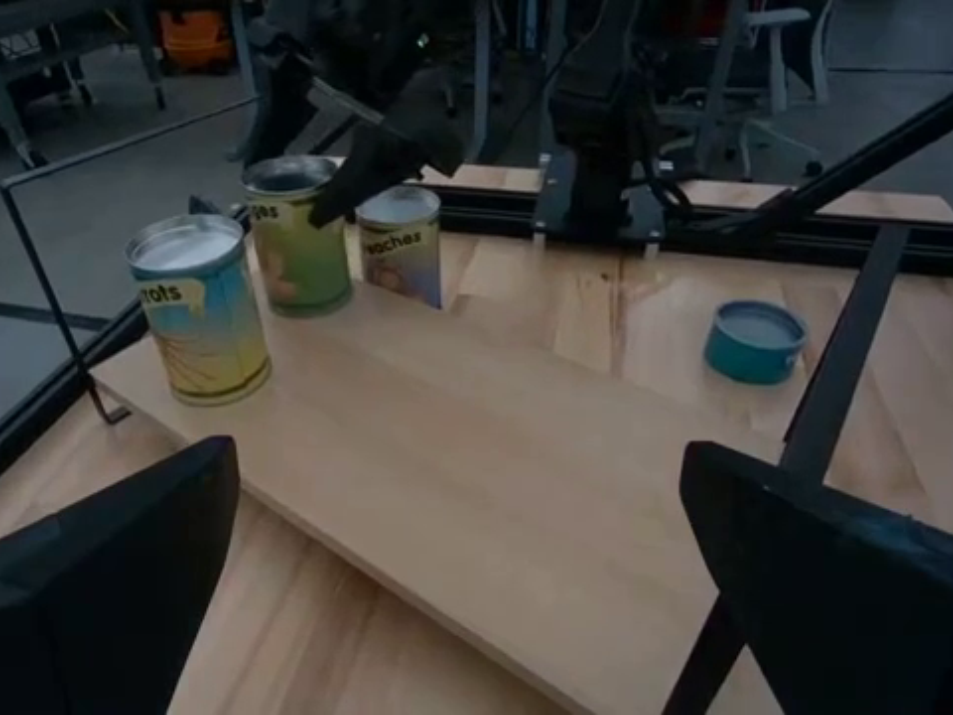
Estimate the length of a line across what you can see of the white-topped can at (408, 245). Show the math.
Physical size ≈ 6.2 cm
Edge pixels: (361, 247), (440, 245)
Size in the image = sqrt((440 - 361)^2 + (247 - 245)^2) = 79 px
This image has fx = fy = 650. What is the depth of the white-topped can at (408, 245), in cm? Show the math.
Depth = focal length * physical size / size in the image = 650 * 6.2 / 79 = 51.0 cm
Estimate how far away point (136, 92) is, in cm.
435.6
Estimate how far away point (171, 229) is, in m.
0.38
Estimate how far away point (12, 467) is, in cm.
42.5
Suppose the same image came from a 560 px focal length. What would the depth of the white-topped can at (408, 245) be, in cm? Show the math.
Depth = focal length * physical size / size in the image = 560 * 6.2 / 79 = 43.9 cm
